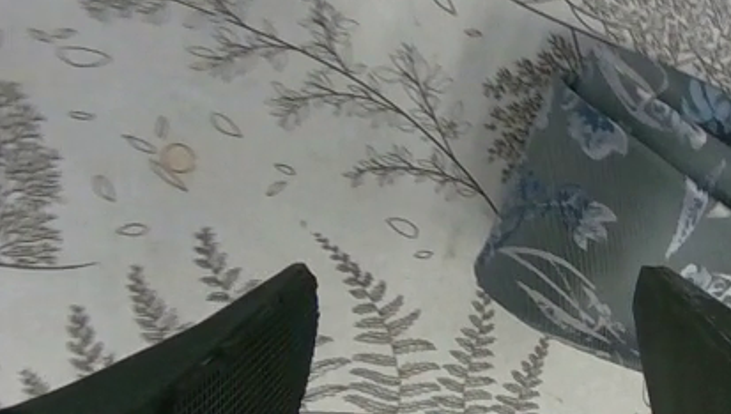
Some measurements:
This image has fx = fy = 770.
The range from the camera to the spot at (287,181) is 200 millimeters.
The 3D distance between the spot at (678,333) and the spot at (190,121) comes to 130 millimeters.
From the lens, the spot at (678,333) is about 113 millimeters away.
